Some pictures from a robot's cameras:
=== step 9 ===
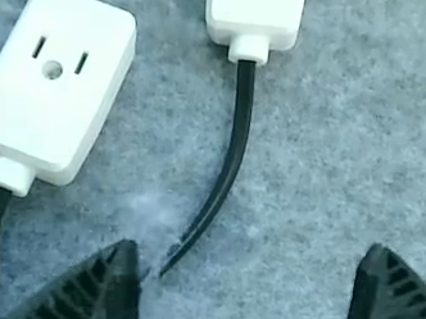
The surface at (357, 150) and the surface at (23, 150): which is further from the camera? the surface at (357, 150)
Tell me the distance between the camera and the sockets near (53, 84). 15.4 centimeters
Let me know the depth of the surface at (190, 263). 16.1 centimeters
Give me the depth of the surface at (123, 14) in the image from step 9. 16.4 centimeters
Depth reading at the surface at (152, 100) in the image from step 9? 17.6 centimeters
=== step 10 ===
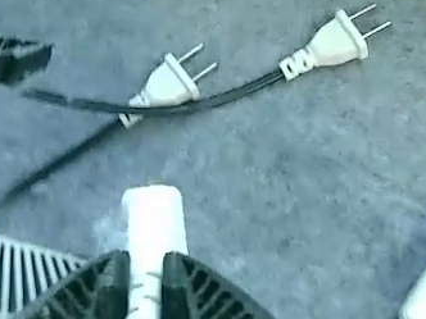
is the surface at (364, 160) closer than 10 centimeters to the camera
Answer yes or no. no
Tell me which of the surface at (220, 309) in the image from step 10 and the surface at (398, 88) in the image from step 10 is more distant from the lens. the surface at (398, 88) in the image from step 10
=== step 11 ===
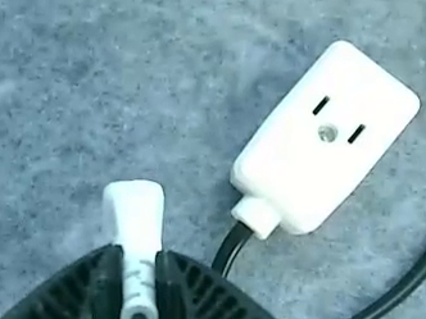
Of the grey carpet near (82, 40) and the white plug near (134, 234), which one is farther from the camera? the grey carpet
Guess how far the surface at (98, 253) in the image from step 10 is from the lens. 26.8 centimeters
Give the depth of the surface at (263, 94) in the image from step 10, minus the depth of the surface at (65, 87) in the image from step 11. 10.9 centimeters
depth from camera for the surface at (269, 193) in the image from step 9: 17.2 centimeters
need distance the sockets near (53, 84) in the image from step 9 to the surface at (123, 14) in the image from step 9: 2.9 centimeters
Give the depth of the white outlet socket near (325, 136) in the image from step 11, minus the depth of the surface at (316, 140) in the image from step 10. -11.0 centimeters
